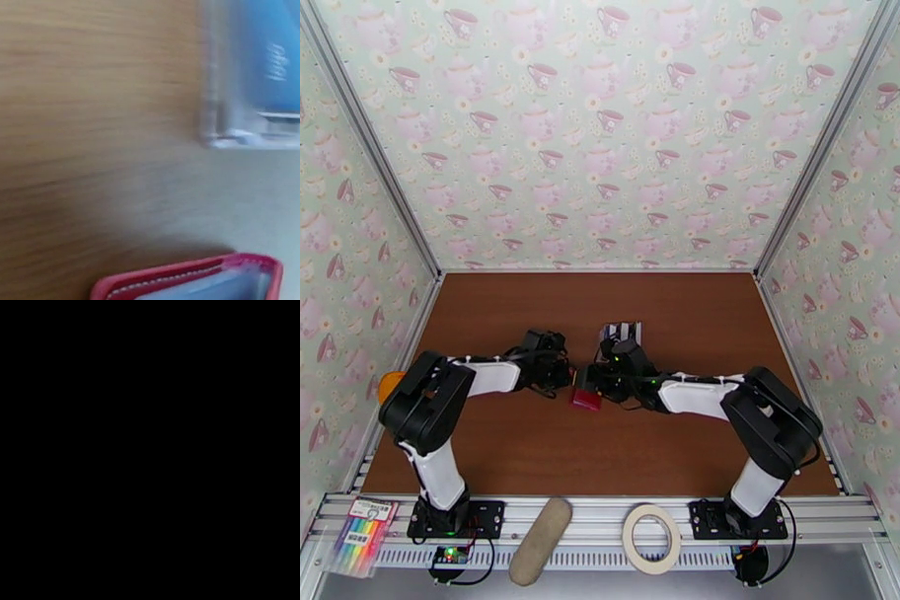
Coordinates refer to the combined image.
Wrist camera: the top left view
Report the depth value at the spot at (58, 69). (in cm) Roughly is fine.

Estimated at 8cm.

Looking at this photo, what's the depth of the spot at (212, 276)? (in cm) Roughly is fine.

The depth is 11cm.

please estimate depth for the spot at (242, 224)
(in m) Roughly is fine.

0.14m or so.

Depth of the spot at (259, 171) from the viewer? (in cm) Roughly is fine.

15cm or so.

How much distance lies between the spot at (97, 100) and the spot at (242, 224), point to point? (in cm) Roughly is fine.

Best guess: 8cm.

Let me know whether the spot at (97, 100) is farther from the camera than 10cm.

No.

